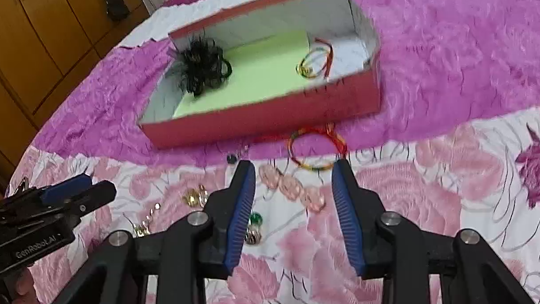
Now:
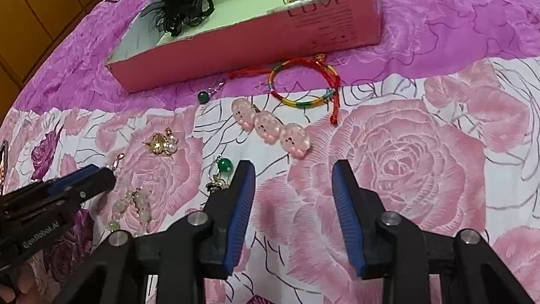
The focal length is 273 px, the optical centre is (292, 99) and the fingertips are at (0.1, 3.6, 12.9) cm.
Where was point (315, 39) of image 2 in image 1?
[326, 112]
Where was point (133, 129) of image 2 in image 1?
[167, 183]
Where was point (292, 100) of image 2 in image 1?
[308, 165]
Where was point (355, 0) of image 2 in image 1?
[358, 80]
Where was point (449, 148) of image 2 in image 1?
[432, 202]
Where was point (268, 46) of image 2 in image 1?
[286, 117]
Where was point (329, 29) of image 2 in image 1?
[337, 104]
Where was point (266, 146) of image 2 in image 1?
[289, 203]
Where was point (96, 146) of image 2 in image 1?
[130, 194]
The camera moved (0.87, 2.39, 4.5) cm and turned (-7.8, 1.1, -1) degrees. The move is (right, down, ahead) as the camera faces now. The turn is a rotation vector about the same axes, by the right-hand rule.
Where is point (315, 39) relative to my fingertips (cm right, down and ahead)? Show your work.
In image 1: (326, 112)
Lens distortion: small
With the camera's turn undone = (326, 112) rotated by (7.8, -1.1, 1) degrees = (321, 75)
Shift in y = 75 − 39 = 36 px
Pixels from centre = 75 − 99 = -24 px
Depth = (focal length × move down − pixels from centre × move ahead) ÷ shift = (273 × 2.39 − (-24) × 4.5) ÷ 36 = (652.47 − (-108)) ÷ 36 = 760.47 ÷ 36 = 21.1 cm
Right of the camera = (x − centre x) × depth ÷ focal length = (315 − 292) × 21.1 ÷ 273 = 1.8 cm
Down from the camera = (y − centre y) × depth ÷ focal length = (39 − 99) × 21.1 ÷ 273 = -4.6 cm
From the fingertips = (right, down, depth) − fingertips = (1.8, -4.6, 21.1) − (0.1, 3.6, 12.9) = (1.7, -8.2, 8.2) cm
Between the fingers? no
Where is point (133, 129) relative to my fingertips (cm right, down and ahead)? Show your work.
In image 1: (167, 183)
Lens distortion: too large to triangulate
Depth ≈ 22.4 cm
Right of the camera ≈ -14.9 cm
Down from the camera ≈ 2.8 cm
From the fingertips = (right, down, depth) − fingertips = (-14.9, 2.8, 22.4) − (0.1, 3.6, 12.9) = (-15.0, -0.8, 9.5) cm
Between the fingers? no
